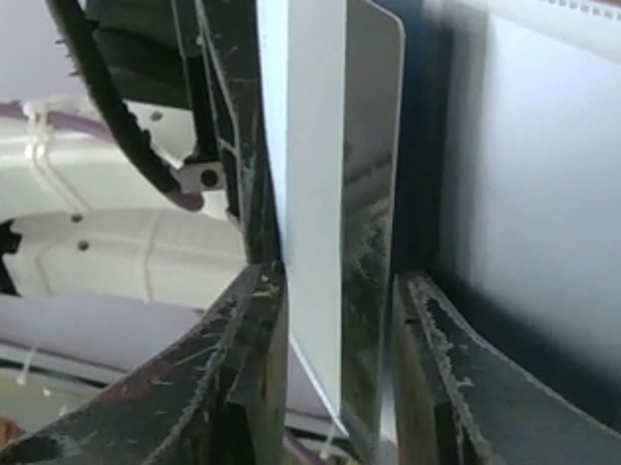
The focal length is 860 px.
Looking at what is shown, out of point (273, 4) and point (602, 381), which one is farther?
point (273, 4)

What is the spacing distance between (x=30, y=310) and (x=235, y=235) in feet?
1.40

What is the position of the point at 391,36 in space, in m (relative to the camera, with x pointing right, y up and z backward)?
(0.012, 0.029, -0.124)

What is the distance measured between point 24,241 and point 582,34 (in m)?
0.46

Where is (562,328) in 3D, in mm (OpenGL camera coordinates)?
(33, -12, -111)

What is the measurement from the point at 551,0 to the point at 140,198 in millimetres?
366

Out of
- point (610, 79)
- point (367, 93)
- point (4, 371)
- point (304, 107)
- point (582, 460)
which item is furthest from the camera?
point (4, 371)

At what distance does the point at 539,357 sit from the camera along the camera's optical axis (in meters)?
0.12

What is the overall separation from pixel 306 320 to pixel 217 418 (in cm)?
9.1

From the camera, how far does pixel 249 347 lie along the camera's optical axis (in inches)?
4.13

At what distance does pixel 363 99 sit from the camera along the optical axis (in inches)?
5.36

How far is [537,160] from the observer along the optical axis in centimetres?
11.0

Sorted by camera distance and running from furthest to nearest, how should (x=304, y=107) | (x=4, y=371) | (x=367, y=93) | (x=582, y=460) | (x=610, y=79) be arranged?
1. (x=4, y=371)
2. (x=304, y=107)
3. (x=367, y=93)
4. (x=610, y=79)
5. (x=582, y=460)

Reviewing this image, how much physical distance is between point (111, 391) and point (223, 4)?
172mm

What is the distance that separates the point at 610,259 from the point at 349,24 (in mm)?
60

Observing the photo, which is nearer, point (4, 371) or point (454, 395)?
point (454, 395)

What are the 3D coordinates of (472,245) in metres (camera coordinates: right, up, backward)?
(0.024, -0.002, -0.127)

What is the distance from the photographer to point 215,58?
0.778 ft

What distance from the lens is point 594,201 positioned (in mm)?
101

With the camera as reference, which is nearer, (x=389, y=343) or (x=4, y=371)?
(x=389, y=343)

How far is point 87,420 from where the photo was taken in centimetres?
8.3

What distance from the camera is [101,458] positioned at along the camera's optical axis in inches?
2.83

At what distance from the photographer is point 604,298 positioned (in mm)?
103
